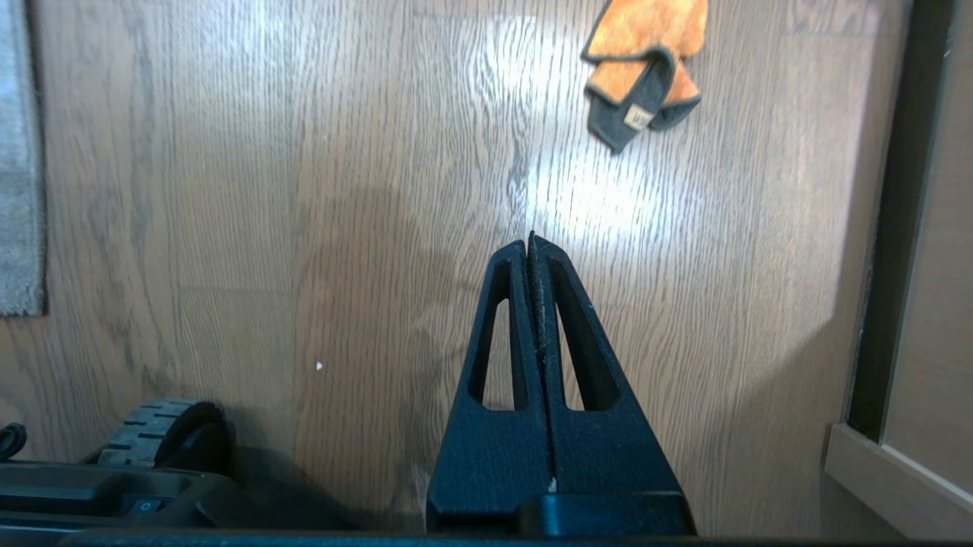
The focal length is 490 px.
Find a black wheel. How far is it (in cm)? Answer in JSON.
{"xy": [173, 434], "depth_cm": 45.9}
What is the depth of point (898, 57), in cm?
50.7
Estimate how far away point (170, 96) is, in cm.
51.5
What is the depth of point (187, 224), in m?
0.53
